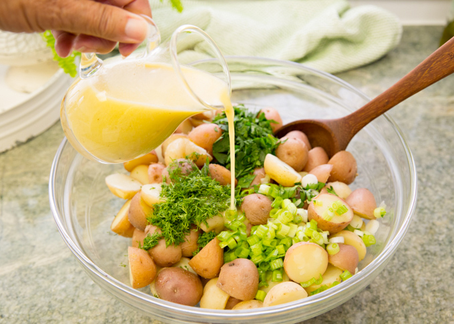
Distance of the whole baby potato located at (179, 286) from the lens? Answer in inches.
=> 19
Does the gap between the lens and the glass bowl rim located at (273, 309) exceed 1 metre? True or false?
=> false
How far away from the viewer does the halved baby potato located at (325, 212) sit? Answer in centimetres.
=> 52
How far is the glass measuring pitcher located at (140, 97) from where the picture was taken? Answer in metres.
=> 0.45
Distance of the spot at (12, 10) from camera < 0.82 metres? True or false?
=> true
